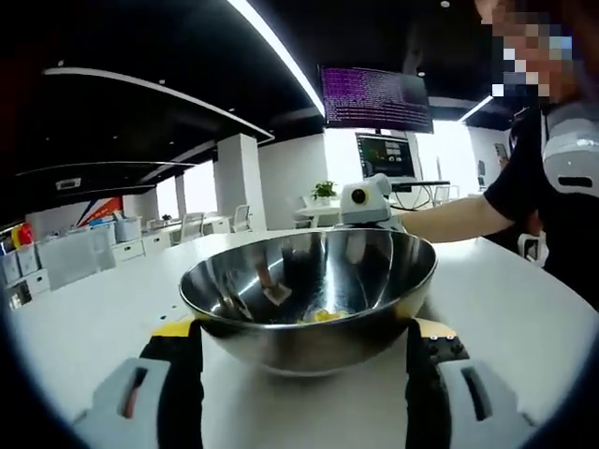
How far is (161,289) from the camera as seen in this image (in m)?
0.31

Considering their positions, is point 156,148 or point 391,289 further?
point 156,148

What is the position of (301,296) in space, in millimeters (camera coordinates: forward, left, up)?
(201, 4, -72)

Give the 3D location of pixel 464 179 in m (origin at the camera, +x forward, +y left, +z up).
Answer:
(3.713, -4.035, 1.248)

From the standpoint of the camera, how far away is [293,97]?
3.17 meters

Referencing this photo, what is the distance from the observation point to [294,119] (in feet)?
13.41

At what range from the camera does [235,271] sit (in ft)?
0.60

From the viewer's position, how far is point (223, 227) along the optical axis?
287.6 centimetres

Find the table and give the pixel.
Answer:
(84, 326)

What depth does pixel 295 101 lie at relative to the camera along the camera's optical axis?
3.31 meters

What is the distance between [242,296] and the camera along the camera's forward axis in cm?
17.6

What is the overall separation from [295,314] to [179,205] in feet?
20.76

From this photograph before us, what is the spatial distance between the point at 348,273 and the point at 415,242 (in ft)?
0.26

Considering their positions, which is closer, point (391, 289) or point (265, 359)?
point (265, 359)

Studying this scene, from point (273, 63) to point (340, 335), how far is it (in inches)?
123.63

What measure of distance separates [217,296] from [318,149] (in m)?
4.76

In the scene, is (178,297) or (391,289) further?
(178,297)

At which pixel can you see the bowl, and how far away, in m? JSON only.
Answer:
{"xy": [309, 299], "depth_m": 0.198}

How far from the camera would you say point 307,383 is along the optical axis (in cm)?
11.5
